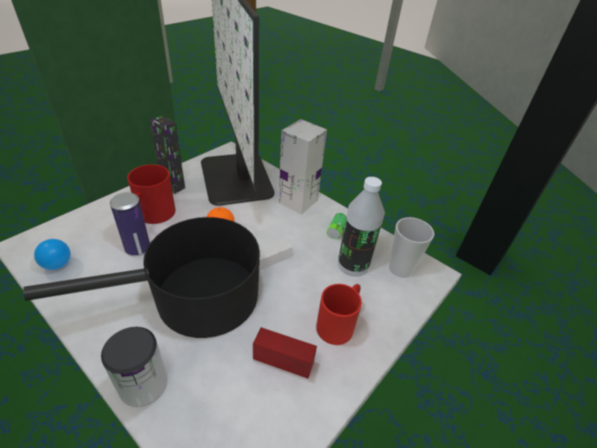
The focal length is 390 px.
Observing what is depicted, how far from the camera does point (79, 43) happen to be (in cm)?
158.7

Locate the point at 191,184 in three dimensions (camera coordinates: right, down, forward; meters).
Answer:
(-0.283, -0.105, 1.025)

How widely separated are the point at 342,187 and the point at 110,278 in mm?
2067

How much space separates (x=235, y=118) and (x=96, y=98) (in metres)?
1.197

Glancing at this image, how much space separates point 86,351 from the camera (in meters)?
0.655

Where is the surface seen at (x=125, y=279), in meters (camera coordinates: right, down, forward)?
(-0.280, 0.090, 0.630)

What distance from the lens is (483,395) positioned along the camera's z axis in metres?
1.567

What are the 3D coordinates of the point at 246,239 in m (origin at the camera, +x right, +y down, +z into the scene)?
(-0.101, 0.030, 0.753)

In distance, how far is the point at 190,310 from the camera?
63.1 cm

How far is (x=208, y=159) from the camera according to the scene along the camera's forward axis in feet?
3.609

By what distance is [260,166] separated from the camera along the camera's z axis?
1.093 m

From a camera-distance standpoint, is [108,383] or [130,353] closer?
[130,353]

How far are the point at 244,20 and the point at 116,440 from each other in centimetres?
141.0

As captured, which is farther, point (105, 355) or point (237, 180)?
point (237, 180)

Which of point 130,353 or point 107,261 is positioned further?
point 107,261

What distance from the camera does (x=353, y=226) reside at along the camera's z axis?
0.741 meters

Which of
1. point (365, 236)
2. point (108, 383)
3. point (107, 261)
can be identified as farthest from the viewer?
point (107, 261)

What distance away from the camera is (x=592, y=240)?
7.690 feet

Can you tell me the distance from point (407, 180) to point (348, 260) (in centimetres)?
204.0

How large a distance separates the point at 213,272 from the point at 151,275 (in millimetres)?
135

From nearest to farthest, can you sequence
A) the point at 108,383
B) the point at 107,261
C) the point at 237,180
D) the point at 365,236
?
the point at 108,383, the point at 365,236, the point at 107,261, the point at 237,180

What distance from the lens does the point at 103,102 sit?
1.778 meters

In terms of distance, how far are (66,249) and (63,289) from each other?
212 mm
